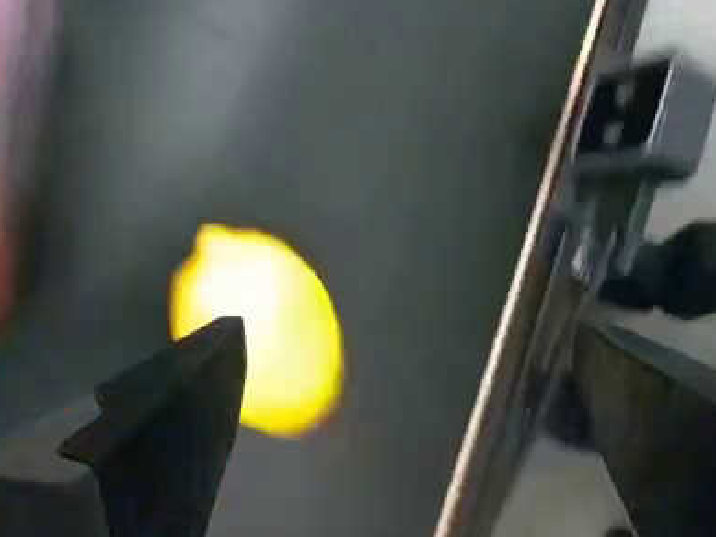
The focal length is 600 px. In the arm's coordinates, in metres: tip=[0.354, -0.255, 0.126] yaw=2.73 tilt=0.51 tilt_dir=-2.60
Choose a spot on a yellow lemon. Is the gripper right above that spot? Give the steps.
Yellow lemon: at (242, 276)
Where the gripper would land: (313, 319)
Gap right in the image ≈ -0.022 m
Gap up in the image ≈ 0.013 m
Image right, in the arm's axes = (cos(yaw), sin(yaw)) = (cos(2.73), sin(2.73)) = (-0.916, 0.400)
Image up, in the arm's axes = (-sin(yaw), cos(yaw)) = (-0.400, -0.916)
Move = gap right * image right + gap up * image up = -0.022 * (-0.916, 0.400) + 0.013 * (-0.400, -0.916) = (0.015, -0.021) m
Target = tip + move = (0.354, -0.255) + (0.015, -0.021) = (0.369, -0.276) m
Length of the move = sqrt(0.015^2 + (-0.021)^2) = 0.026 m
Lined up (within 0.02 m)? 0.026 >= 0.02, so no
